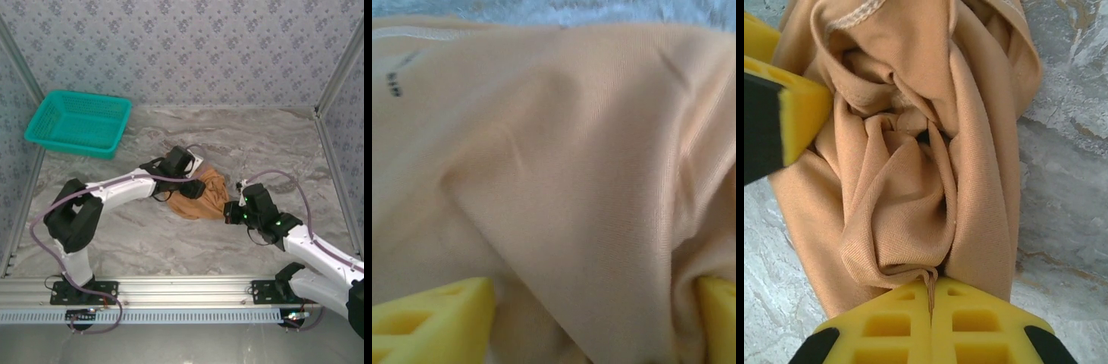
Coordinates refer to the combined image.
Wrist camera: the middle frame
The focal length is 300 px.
Question: Looking down the gripper's axis, how far ahead of the tips is the shirt @ <593, 152>?
Answer: about 0.4 inches

Question: Wrist camera view: which way, up or down, to aim the gripper at the shirt @ <593, 152>?
Answer: up

